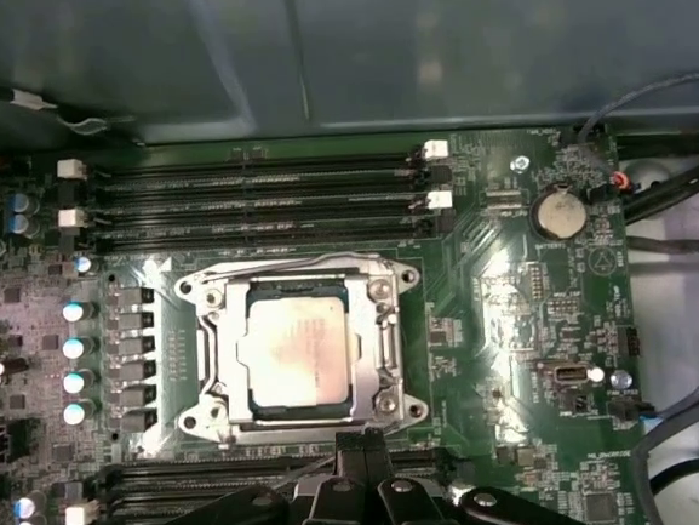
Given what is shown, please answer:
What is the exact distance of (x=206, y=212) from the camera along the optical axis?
201mm

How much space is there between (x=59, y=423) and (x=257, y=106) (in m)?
0.153

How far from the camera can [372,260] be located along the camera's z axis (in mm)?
201

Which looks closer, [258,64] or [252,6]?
[252,6]

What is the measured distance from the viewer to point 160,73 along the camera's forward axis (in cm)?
15.4

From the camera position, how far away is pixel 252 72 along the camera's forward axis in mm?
153

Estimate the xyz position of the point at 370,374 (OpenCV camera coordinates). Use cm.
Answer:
(0.8, 4.5, 19.4)

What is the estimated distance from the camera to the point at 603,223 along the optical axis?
21.1 cm

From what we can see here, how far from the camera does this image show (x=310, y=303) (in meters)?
0.194

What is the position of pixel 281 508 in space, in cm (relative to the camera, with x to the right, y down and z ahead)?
(-1.5, 5.4, 10.4)

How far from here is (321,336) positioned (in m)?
0.194

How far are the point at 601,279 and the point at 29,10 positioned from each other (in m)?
0.222

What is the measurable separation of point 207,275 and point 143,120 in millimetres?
68

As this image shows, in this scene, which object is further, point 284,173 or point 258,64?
point 284,173

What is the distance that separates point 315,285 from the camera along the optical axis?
20.0 centimetres

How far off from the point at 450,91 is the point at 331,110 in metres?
0.045

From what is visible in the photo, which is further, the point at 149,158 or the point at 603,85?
the point at 149,158

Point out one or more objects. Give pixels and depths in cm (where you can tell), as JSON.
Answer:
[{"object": "thin wire lever", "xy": [299, 264]}, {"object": "coin battery", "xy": [559, 216], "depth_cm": 20.4}, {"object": "green motherboard", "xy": [505, 320], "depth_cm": 20.6}, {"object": "silver cpu cover", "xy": [223, 332], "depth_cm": 19.4}]
